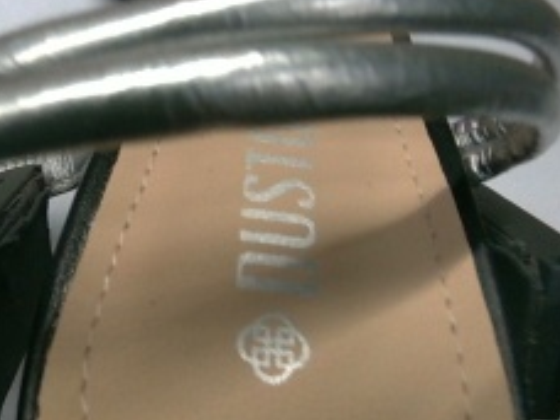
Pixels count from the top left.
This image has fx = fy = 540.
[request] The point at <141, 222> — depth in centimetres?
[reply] 6.3 cm
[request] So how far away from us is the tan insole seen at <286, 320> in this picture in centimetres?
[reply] 6.0 cm
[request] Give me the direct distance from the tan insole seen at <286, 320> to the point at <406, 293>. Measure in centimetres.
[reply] 1.4 cm
